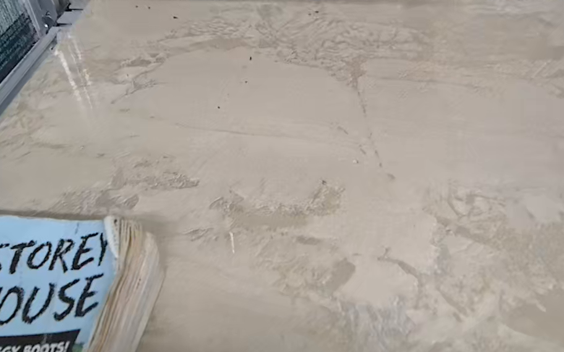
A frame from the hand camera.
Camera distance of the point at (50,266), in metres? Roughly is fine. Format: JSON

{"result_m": 0.19}

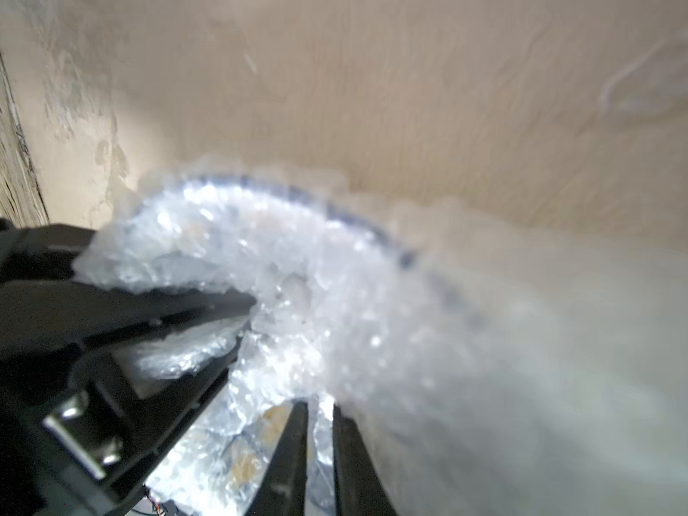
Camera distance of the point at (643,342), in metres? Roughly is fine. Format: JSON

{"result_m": 0.08}

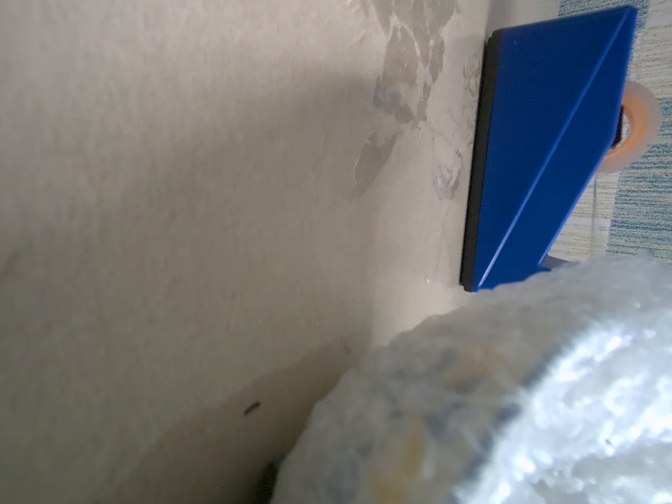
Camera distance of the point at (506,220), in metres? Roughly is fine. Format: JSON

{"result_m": 0.21}

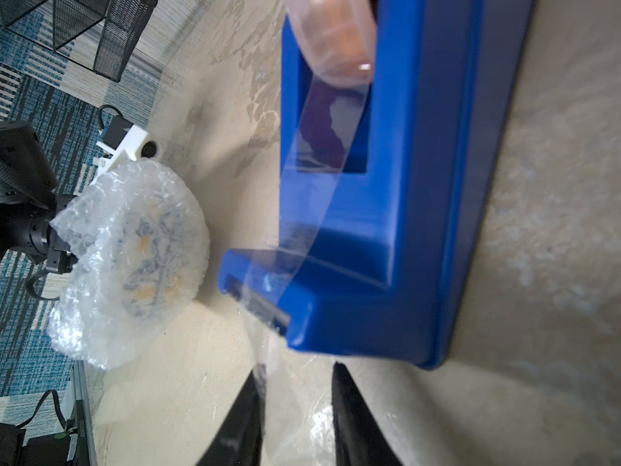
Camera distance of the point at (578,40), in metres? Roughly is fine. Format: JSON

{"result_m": 0.09}

